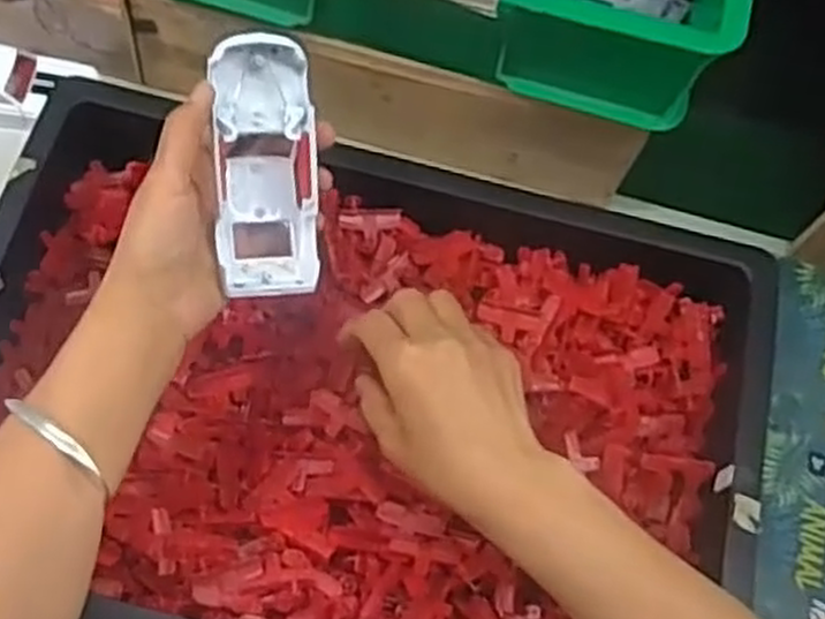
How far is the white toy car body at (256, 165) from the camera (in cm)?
47.3
